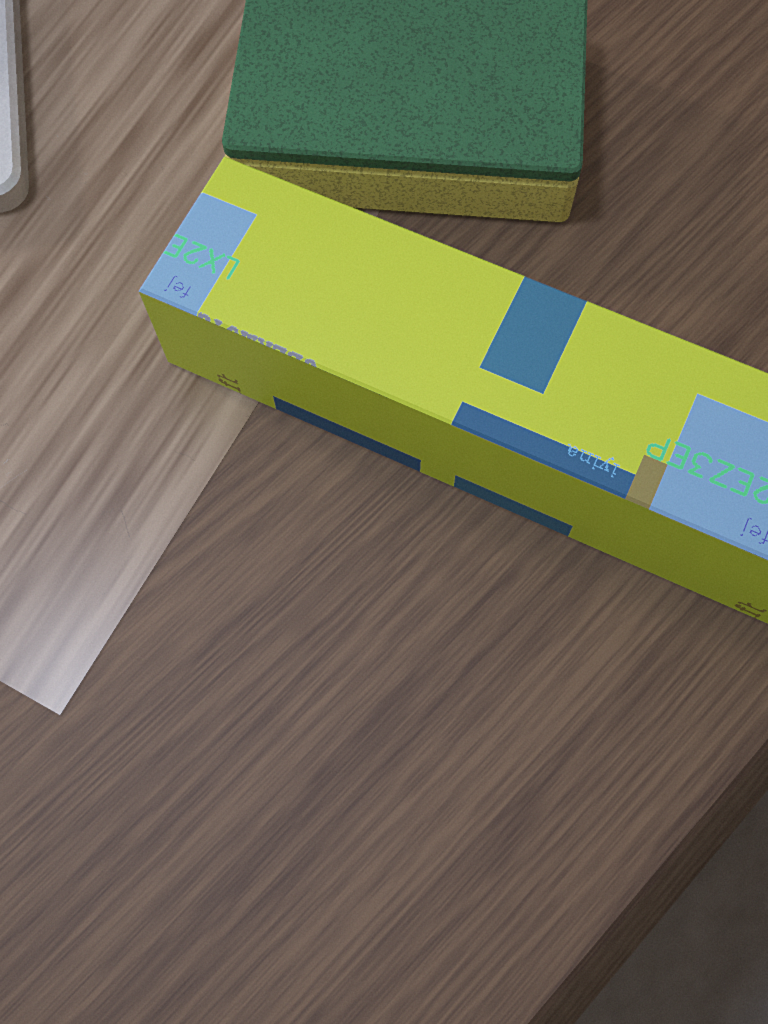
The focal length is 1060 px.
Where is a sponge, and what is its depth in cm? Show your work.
Pixel: (415, 102)
Endpoints: (229, 100), (583, 111)
Span in the image = sqrt((583 - 229)^2 + (111 - 100)^2) = 354 px
Physical span ≈ 10.7 cm
Distance = focal length * physical span / span in the image = 1060 * 10.7 / 354 = 32.0 cm
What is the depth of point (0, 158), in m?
0.34
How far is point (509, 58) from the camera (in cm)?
32.8
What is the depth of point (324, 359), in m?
0.28
